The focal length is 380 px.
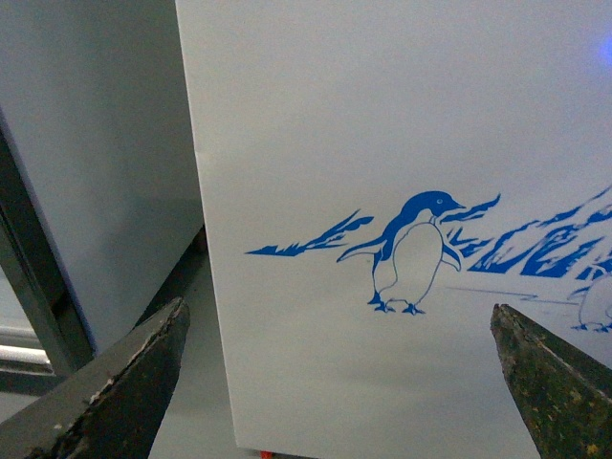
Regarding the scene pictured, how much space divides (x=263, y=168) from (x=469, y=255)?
0.552ft

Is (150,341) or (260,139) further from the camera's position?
(260,139)

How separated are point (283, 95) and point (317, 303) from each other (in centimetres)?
17.3

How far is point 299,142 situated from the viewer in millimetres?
266

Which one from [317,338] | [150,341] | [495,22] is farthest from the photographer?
[317,338]

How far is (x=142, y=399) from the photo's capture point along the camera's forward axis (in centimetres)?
7.8

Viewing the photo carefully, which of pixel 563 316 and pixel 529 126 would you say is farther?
pixel 563 316

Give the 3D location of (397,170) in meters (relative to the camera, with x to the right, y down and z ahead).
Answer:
(0.064, -0.045, 0.267)

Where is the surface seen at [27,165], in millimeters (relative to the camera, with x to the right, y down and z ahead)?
(-328, -81, 444)

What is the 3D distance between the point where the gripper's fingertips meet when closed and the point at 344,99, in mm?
184

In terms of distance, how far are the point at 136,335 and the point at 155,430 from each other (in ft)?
0.07

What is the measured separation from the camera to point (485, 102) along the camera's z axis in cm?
24.0

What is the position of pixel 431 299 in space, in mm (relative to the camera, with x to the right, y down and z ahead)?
(104, 53, 314)

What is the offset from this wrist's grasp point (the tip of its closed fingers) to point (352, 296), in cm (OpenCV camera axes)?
(3.0, 3.1, 22.1)

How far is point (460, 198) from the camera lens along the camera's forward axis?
0.27 m

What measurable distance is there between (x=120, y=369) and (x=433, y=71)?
0.776 ft

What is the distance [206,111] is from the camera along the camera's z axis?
0.863ft

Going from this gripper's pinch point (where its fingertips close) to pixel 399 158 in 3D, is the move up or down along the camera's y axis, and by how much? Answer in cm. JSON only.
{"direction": "up", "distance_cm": 7.4}

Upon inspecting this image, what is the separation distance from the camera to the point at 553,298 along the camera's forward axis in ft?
0.98

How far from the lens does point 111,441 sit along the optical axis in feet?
0.23

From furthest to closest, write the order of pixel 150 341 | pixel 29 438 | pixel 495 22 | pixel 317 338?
pixel 317 338
pixel 495 22
pixel 150 341
pixel 29 438

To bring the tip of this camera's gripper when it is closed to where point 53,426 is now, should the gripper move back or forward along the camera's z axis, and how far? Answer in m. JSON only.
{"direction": "back", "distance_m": 0.043}

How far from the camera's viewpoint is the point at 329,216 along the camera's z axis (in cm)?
28.7

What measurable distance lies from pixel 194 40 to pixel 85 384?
23.5 centimetres

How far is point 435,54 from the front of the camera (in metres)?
0.23

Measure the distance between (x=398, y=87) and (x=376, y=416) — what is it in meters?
0.32

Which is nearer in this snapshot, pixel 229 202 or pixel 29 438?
pixel 29 438
